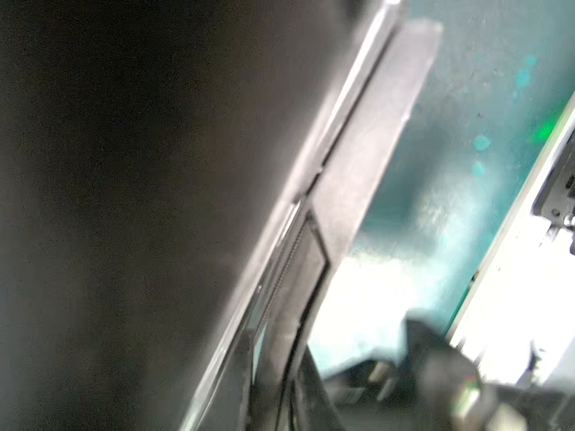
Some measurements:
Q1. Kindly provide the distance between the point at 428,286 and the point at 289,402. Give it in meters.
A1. 0.296

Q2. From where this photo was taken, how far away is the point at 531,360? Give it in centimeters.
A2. 32.7

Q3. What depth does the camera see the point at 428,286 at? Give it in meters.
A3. 0.309

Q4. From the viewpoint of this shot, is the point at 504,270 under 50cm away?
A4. Yes.

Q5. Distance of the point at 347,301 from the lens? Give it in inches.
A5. 12.0

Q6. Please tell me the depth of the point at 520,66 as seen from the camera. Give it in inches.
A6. 10.9

